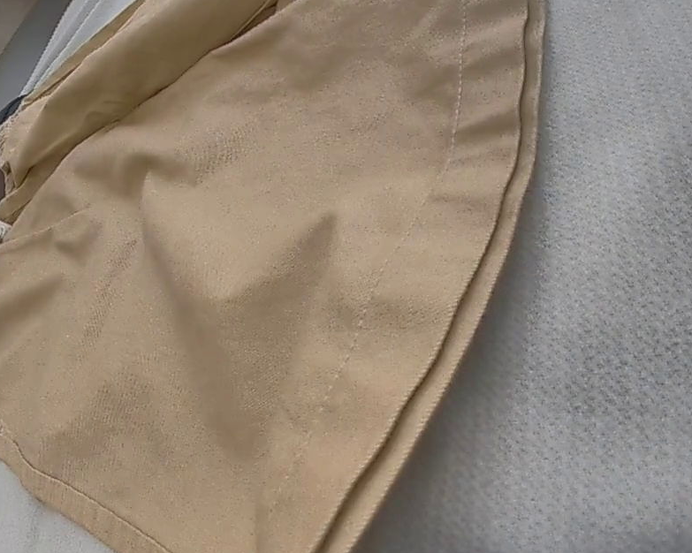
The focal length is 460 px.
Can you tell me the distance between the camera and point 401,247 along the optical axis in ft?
0.363

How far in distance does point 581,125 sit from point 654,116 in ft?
0.055

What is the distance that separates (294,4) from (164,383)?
0.159 metres

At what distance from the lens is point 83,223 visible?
227mm

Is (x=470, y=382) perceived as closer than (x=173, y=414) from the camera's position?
Yes

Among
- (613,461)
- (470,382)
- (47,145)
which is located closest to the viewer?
(613,461)

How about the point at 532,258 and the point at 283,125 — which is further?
the point at 283,125

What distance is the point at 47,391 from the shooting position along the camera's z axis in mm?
187

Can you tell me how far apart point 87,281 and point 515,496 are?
0.691 ft

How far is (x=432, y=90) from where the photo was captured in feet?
0.425

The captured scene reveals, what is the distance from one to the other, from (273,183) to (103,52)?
170mm

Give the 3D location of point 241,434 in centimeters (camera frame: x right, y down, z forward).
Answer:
(-2.8, 4.4, 12.0)

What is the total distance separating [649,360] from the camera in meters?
0.075

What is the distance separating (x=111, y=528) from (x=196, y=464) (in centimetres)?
4.7

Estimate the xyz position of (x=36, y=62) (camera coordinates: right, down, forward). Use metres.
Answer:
(-0.765, -0.585, 0.970)

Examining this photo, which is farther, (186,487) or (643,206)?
(186,487)

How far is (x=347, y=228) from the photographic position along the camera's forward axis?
12.2 centimetres

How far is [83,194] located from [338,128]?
174mm

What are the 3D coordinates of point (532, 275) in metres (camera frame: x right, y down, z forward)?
(0.039, -0.001, 0.094)

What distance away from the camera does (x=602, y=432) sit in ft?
0.245

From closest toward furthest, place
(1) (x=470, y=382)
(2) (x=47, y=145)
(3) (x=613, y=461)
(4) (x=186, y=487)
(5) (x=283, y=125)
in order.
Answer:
(3) (x=613, y=461) → (1) (x=470, y=382) → (4) (x=186, y=487) → (5) (x=283, y=125) → (2) (x=47, y=145)

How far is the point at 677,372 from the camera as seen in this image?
0.072 meters

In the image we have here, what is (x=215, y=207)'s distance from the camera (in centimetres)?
16.5
